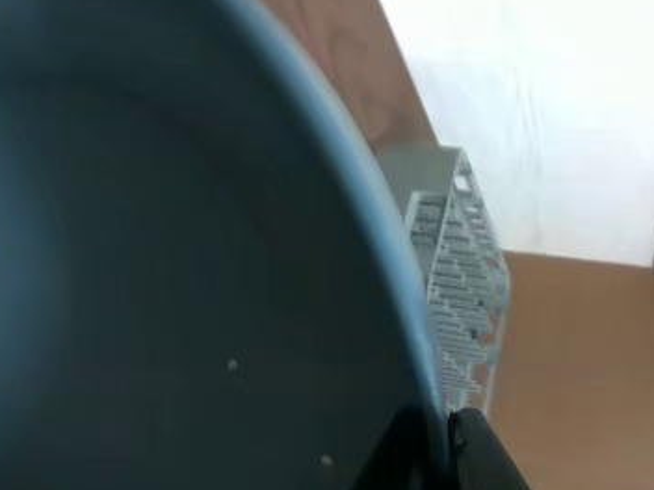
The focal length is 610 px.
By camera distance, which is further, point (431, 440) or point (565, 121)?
point (565, 121)

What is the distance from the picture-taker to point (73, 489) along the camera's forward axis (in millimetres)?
160

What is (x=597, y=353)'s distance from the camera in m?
1.11

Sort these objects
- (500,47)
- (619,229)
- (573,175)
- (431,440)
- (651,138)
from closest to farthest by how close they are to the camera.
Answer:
(431,440) < (500,47) < (651,138) < (573,175) < (619,229)

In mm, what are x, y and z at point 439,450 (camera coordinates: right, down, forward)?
(14, 26, 77)

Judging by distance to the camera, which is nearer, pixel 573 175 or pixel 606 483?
pixel 573 175

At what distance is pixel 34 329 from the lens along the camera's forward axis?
0.513ft

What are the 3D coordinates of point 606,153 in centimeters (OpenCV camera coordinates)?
(39.6, -13.0, 80.2)

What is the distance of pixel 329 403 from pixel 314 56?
18.83 inches

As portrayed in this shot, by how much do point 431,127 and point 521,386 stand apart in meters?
0.56

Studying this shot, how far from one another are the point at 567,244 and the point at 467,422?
3.743 ft

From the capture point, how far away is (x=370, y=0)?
2.117 ft

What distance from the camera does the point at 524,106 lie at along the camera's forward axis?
76.1cm

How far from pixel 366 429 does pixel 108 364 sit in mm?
66

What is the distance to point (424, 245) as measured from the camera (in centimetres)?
64.7

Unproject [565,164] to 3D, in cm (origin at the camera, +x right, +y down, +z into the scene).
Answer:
(35.9, -12.2, 86.3)

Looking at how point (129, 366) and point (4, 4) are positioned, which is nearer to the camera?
point (4, 4)

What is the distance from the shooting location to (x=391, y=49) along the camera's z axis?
712 millimetres

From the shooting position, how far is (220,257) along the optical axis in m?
0.14

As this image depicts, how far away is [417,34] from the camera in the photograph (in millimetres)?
695

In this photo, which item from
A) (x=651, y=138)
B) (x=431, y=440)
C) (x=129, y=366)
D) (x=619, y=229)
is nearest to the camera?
(x=431, y=440)

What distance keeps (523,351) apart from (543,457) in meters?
0.20

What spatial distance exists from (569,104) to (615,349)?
0.59 metres
